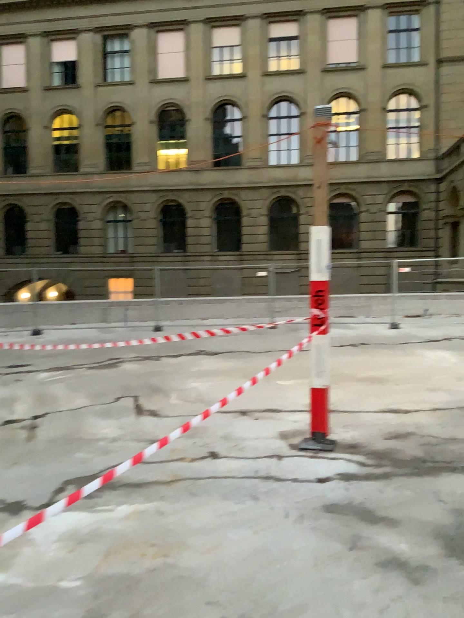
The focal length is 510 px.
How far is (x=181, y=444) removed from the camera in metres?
4.77

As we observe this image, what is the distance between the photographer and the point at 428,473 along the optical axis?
3.94 meters

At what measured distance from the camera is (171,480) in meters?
3.97

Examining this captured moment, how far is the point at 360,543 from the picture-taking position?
2924mm

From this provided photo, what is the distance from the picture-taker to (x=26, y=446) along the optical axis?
4.72m

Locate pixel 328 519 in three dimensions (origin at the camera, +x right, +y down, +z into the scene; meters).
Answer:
(0.61, 1.36, 3.23)

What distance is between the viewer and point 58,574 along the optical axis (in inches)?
108

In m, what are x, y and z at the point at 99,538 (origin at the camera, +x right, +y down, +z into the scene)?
(-0.80, 1.44, 3.13)

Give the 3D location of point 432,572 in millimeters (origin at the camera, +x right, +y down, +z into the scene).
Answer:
(1034, 1386, 2635)

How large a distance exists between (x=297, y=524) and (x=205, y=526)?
22.5 inches

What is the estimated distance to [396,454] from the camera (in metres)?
4.38

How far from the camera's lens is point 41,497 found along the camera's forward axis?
3.74 m

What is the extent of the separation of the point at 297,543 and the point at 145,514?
1.06 m

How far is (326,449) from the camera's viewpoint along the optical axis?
4516 mm
